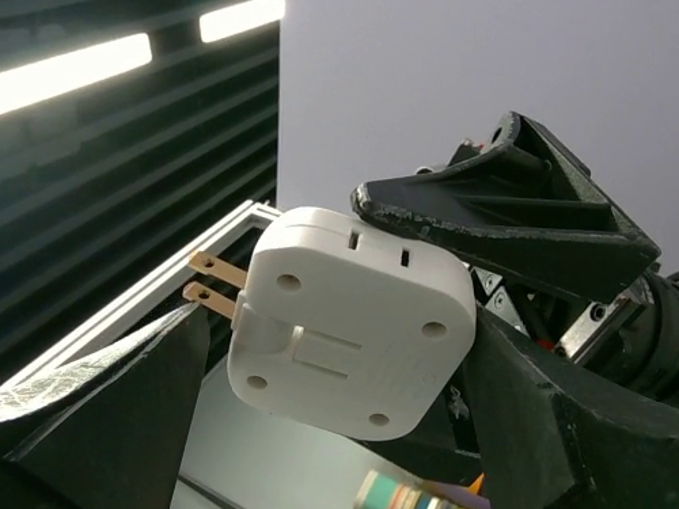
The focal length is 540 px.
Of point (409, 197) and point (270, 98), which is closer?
point (409, 197)

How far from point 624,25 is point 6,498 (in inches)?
25.87

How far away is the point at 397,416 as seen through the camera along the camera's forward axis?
146 mm

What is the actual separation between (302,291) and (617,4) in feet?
1.927

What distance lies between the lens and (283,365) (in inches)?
5.58

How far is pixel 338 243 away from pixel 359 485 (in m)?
3.070

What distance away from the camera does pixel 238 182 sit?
10.692 ft

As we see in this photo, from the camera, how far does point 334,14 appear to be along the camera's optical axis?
712mm

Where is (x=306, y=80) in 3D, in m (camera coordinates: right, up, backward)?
(-0.049, 0.257, -0.788)

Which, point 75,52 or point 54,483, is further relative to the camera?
point 75,52

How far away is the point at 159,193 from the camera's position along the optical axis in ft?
9.159

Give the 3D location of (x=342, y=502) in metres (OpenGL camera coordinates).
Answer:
(0.018, -1.329, -2.864)

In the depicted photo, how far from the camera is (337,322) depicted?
0.416 ft

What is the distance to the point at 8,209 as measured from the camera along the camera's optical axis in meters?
2.124

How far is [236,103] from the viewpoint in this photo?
2968mm

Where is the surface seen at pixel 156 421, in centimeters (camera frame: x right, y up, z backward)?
(-3.8, -3.5, -11.2)

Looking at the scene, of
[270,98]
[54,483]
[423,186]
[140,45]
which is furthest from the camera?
[270,98]

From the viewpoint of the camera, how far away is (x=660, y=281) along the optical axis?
200 mm

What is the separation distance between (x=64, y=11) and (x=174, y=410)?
90.14 inches

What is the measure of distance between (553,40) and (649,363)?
511 mm

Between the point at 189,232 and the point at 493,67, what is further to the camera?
the point at 189,232

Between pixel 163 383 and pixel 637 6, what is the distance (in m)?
0.618

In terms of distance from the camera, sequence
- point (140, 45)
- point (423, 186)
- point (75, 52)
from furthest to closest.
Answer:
point (140, 45)
point (75, 52)
point (423, 186)
